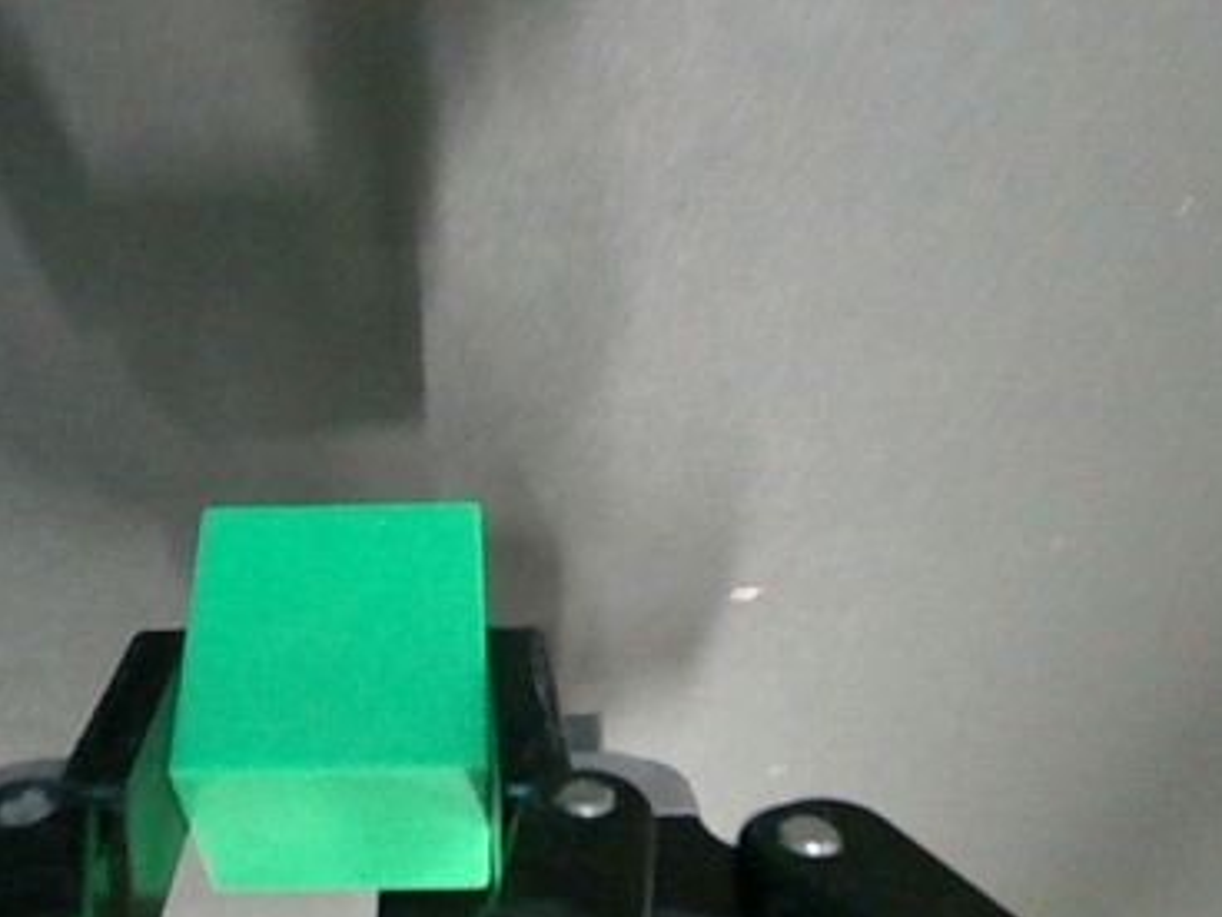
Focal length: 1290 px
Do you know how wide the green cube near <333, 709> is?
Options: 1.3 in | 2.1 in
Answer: 1.3 in
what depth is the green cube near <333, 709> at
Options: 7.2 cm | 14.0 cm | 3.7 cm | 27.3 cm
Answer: 14.0 cm
